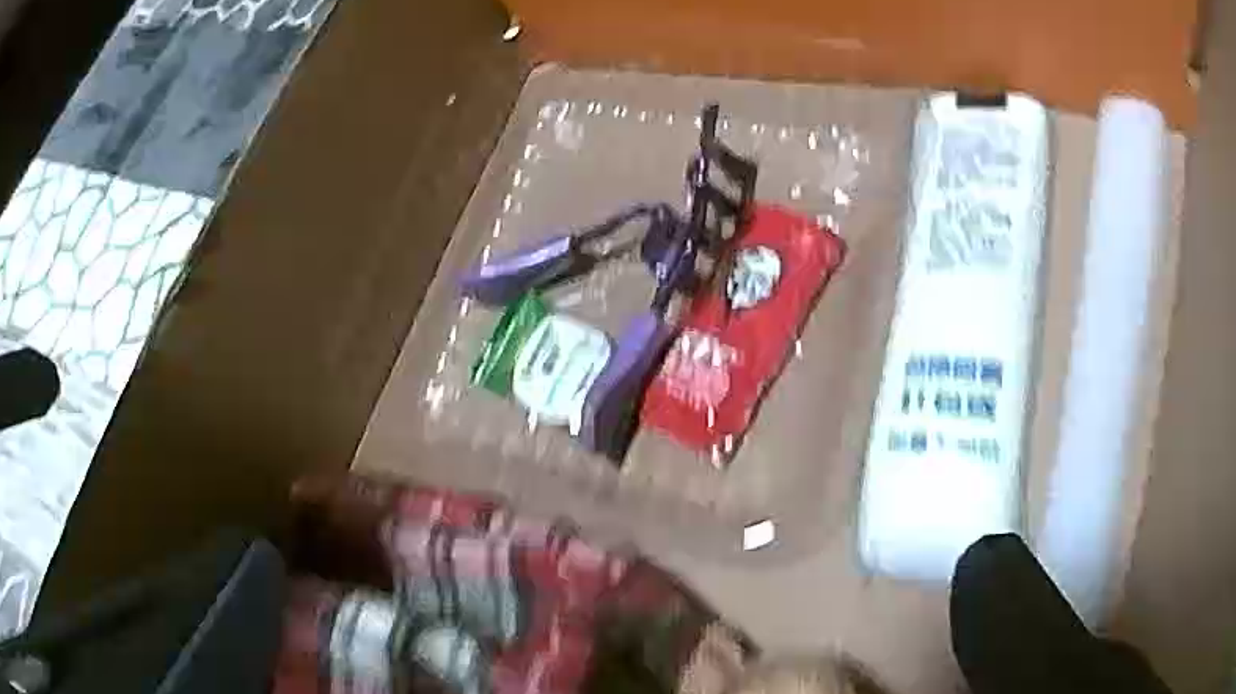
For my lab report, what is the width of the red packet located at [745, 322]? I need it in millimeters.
Approximately 32 mm
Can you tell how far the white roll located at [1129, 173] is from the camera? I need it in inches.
Approximately 9.7 in
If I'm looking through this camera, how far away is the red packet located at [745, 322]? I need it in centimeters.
Approximately 27.4 cm
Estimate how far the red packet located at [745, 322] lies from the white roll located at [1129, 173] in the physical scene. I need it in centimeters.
Approximately 12.0 cm
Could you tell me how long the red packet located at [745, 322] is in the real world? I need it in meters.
Approximately 0.076 m
